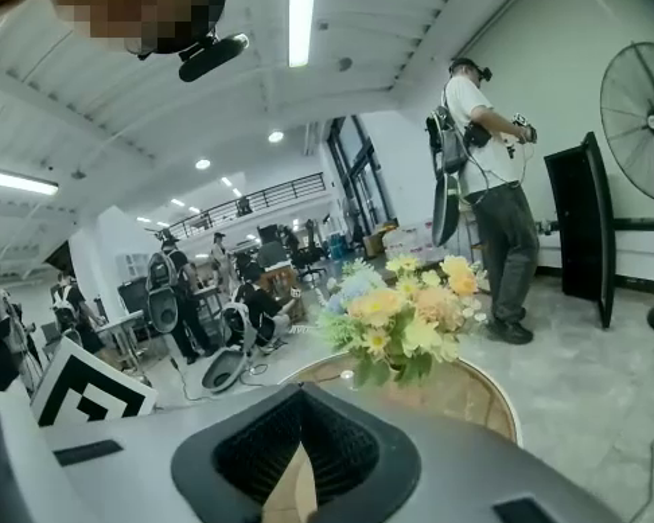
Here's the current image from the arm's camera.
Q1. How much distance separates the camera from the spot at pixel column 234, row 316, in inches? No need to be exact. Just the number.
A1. 61

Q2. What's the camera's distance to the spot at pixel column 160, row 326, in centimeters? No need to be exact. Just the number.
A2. 147

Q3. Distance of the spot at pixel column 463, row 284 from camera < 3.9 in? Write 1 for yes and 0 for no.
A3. 0

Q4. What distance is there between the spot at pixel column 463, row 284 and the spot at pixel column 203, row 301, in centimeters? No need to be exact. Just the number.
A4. 261

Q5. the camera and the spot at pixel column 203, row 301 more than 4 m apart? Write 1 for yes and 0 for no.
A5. 0

